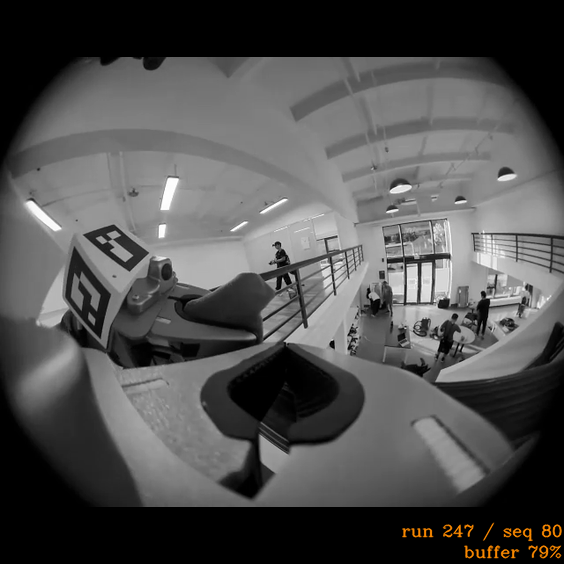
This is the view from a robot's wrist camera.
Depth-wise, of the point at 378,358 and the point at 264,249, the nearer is the point at 378,358.
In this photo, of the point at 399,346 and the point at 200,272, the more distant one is the point at 200,272.
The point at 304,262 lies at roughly 1.70 meters from the camera.
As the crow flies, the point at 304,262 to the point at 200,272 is 5.36 meters.
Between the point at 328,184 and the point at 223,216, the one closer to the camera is the point at 328,184.
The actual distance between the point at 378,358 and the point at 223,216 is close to 7.94 meters.
